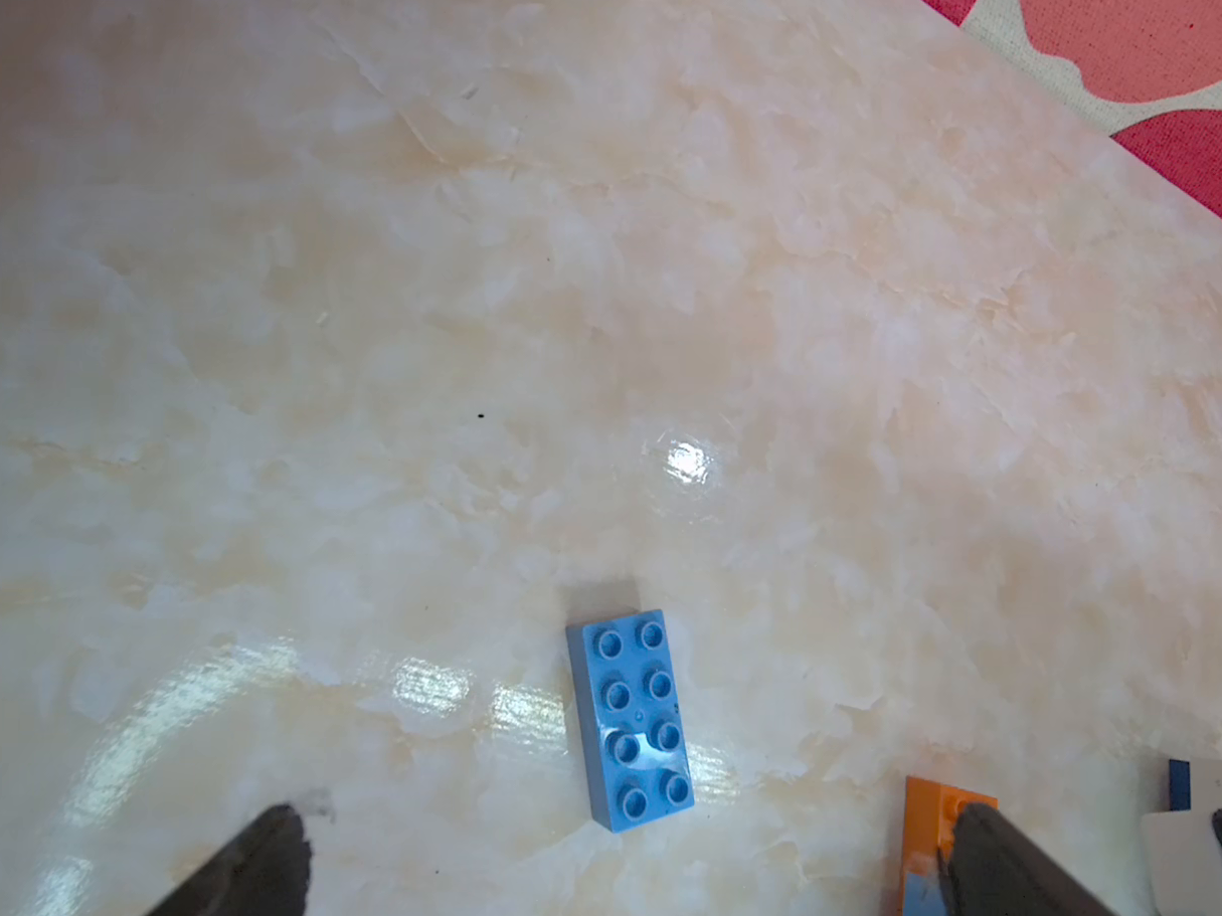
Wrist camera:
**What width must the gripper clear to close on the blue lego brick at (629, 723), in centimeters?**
About 3.5 cm, judging by the image.

